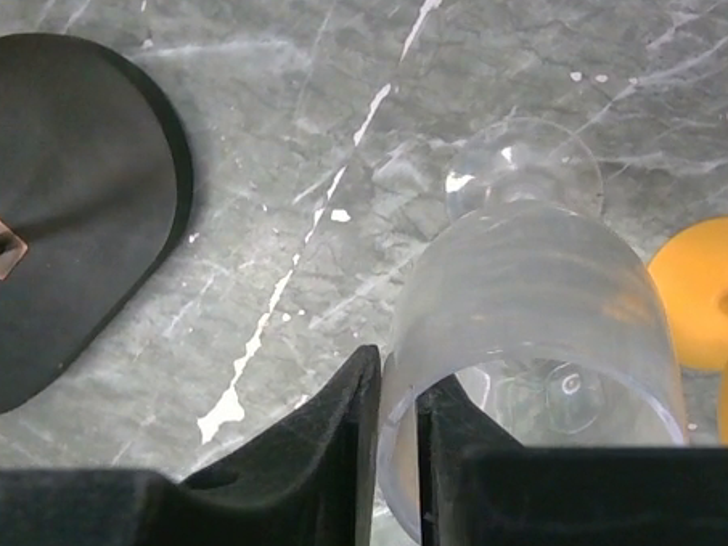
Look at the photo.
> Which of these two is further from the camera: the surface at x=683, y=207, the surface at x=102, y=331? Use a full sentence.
Of the surface at x=683, y=207 and the surface at x=102, y=331, the more distant from the viewpoint is the surface at x=102, y=331.
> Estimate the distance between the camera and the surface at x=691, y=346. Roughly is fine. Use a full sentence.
The camera is separated from the surface at x=691, y=346 by 0.28 m.
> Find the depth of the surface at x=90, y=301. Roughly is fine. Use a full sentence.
The camera sees the surface at x=90, y=301 at a depth of 0.32 m.
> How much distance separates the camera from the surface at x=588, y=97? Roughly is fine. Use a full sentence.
The surface at x=588, y=97 appears at a camera distance of 0.26 m.
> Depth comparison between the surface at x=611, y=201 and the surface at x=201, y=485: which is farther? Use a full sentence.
As for the surface at x=611, y=201 and the surface at x=201, y=485, the farther away is the surface at x=611, y=201.
